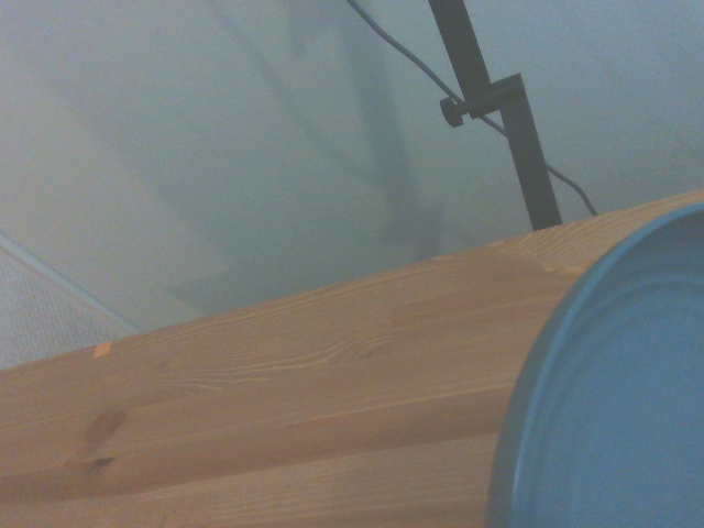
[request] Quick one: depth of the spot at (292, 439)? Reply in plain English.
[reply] As far as I can tell, the spot at (292, 439) is 54.7 centimeters from the camera.
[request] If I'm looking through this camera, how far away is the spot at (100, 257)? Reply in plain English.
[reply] The range from the camera to the spot at (100, 257) is 109.6 centimeters.
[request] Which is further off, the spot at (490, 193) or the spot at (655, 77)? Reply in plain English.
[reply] Looking at the spot at (490, 193) and the spot at (655, 77), the one further back is the spot at (490, 193).
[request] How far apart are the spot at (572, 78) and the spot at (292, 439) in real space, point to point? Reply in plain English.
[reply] Going straight from the spot at (572, 78) to the spot at (292, 439) covers 52.3 centimeters.
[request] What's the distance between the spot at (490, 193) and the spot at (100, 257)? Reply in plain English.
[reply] The distance from the spot at (490, 193) to the spot at (100, 257) is 63.1 centimeters.
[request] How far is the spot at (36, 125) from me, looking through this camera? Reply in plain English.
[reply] The camera sees the spot at (36, 125) at a depth of 86.5 centimeters.
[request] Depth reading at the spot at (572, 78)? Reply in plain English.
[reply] The spot at (572, 78) lies at roughly 77.3 centimeters from the camera.
